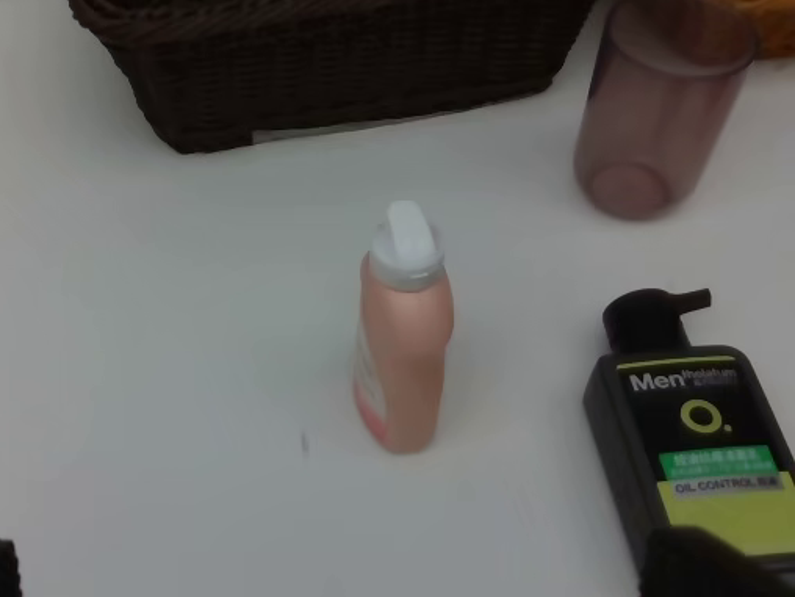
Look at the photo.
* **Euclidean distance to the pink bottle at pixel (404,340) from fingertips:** 236 millimeters
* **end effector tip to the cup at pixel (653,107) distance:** 371 millimeters
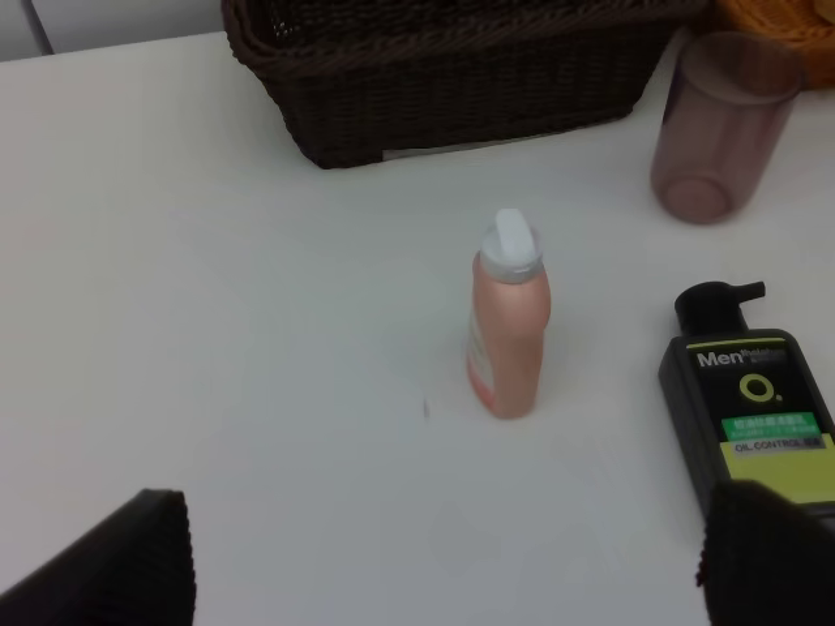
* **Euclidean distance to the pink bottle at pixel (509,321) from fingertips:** 235 millimeters
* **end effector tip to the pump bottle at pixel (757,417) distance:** 290 millimeters
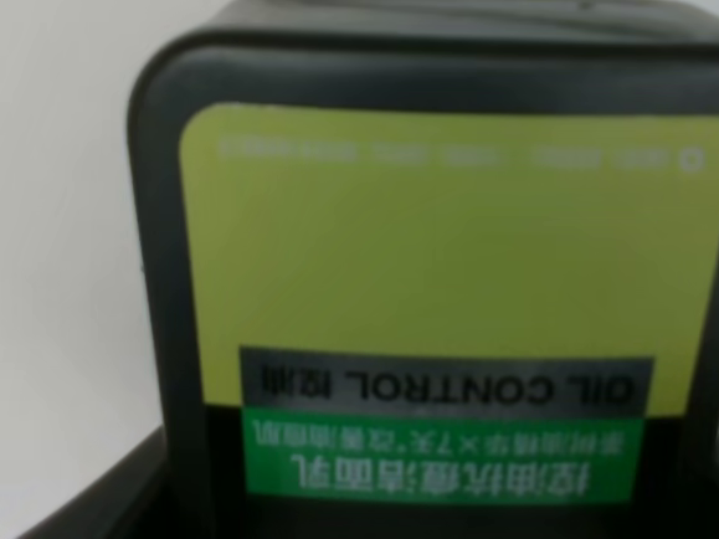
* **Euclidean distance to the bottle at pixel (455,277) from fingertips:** 51 millimeters
